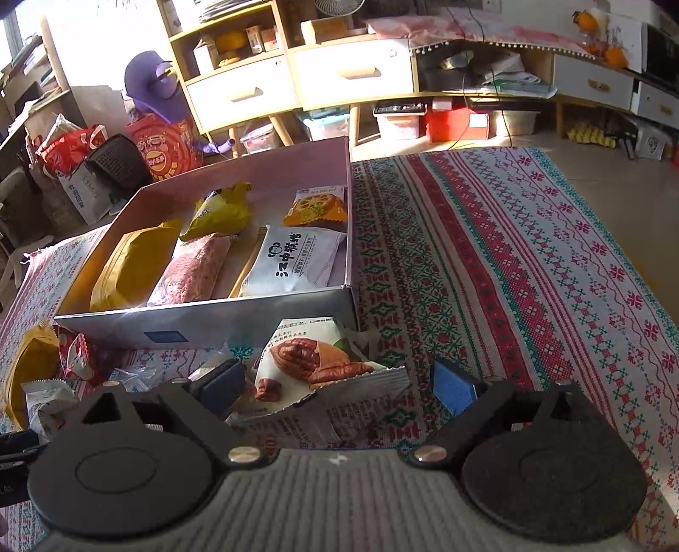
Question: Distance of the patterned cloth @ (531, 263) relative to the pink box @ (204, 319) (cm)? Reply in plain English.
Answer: The direct distance between the pink box @ (204, 319) and the patterned cloth @ (531, 263) works out to 21.8 centimeters.

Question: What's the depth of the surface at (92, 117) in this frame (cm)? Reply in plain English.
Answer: The surface at (92, 117) has a depth from the camera of 106.1 centimeters.

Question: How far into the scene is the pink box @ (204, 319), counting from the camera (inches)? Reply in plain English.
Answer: From where the picture was taken, the pink box @ (204, 319) is about 6.6 inches away.

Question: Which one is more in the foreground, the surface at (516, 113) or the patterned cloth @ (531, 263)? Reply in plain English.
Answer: Between the patterned cloth @ (531, 263) and the surface at (516, 113), the nearer to the camera turns out to be the patterned cloth @ (531, 263).

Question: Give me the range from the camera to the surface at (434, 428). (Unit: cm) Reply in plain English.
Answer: Relative to the camera, the surface at (434, 428) sits at a depth of 13.9 centimeters.

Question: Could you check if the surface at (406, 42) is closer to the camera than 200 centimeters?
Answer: Yes

